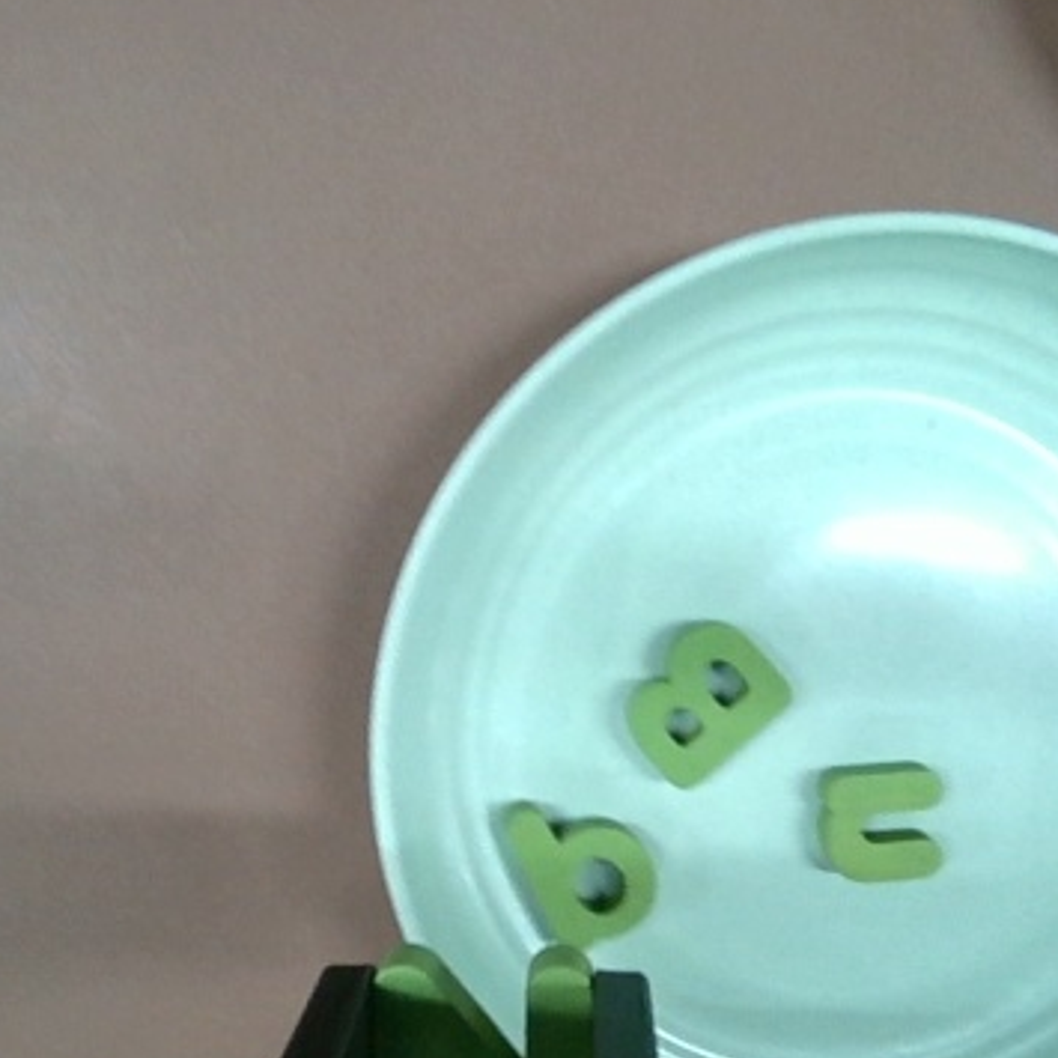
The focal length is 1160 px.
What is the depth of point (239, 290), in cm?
22.5
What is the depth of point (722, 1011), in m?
0.242
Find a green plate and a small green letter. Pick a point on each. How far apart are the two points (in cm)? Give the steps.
Green plate: pixel (984, 880), depth ≈ 24.5 cm
Small green letter: pixel (719, 692), depth ≈ 23.5 cm
Gap in the image plane ≈ 7.1 cm
Depth gap = 24.5 - 23.5 = 1.0 cm
Straight-line distance = √(gap in the image plane² + depth gap²) = √(7.1² + 1.0²) = 7.2 cm
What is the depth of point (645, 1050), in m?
0.137
